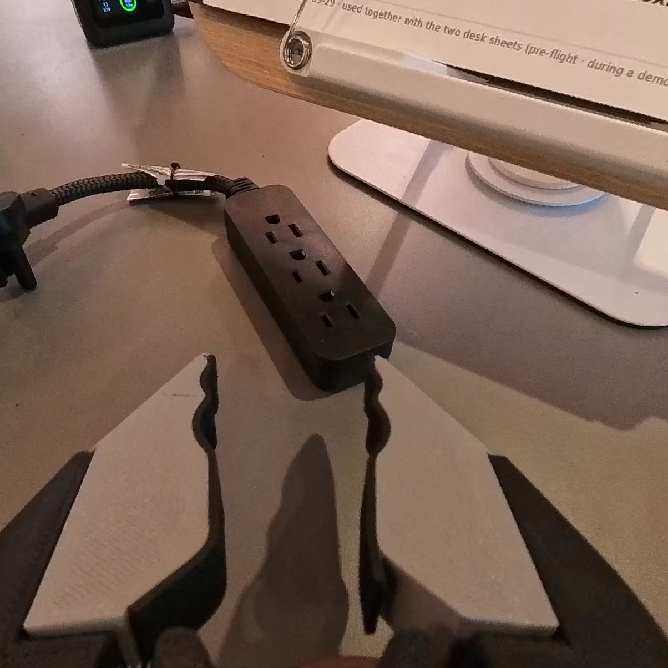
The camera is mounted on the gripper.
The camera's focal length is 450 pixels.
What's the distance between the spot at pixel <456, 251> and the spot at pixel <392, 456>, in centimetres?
about 19.3 centimetres
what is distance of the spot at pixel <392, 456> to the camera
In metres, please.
about 0.090 metres
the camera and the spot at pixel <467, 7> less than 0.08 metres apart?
no
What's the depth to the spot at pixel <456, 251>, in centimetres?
about 26.2 centimetres
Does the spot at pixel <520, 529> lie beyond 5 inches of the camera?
no
